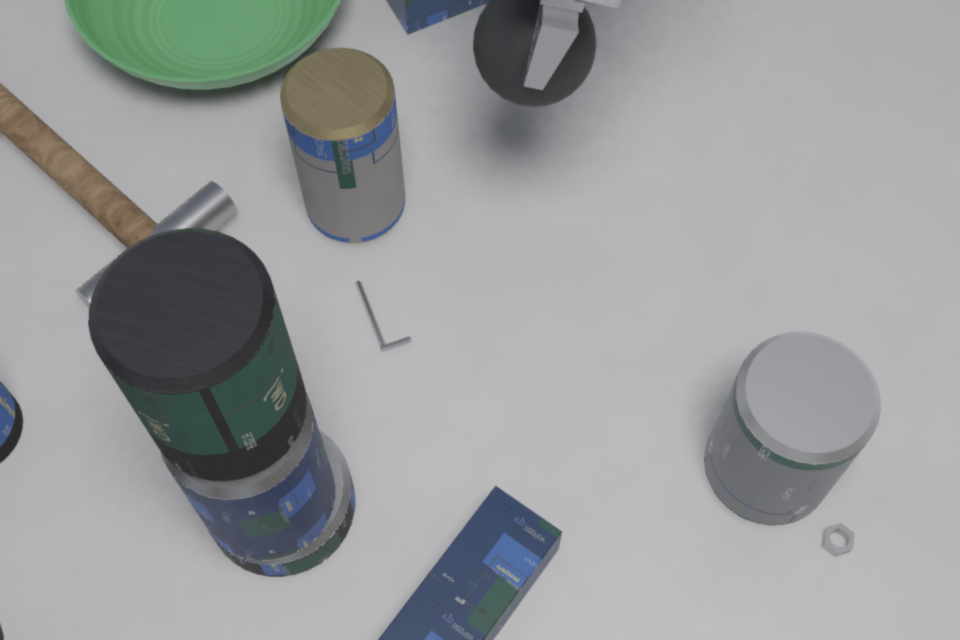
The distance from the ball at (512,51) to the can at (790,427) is 9 in.
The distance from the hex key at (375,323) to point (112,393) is 7 in.
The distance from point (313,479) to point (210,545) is 5 in.
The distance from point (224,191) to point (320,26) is 5 in.
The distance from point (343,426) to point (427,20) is 12 in.
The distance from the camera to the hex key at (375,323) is 30 in.
